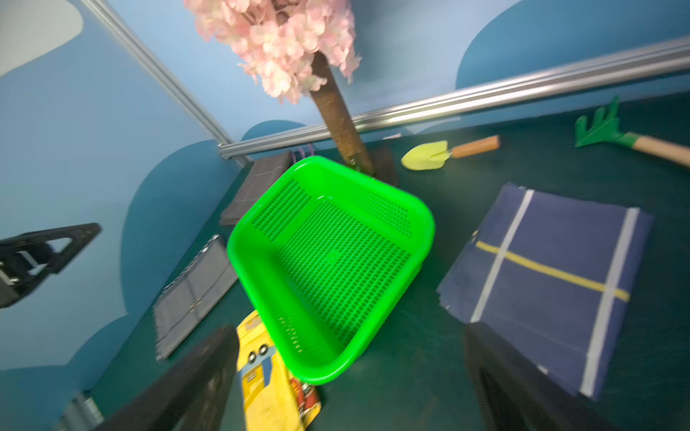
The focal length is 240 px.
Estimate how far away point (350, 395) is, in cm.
33.6
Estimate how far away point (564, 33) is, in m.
0.39
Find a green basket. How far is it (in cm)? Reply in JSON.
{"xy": [329, 244], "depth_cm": 51.4}
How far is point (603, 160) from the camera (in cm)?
36.6
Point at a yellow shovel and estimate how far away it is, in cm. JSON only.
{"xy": [427, 156], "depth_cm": 53.5}
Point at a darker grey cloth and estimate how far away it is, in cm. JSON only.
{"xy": [271, 166], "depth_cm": 79.1}
